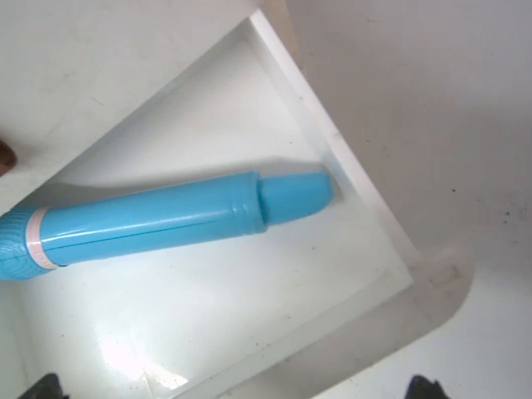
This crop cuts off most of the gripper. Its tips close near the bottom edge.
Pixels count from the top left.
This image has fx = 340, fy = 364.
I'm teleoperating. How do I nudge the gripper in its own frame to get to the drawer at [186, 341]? 2.6 cm to the left, 7.0 cm down, 8.2 cm forward
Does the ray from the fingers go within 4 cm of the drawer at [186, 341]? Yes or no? no
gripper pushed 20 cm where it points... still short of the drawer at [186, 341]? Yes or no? no
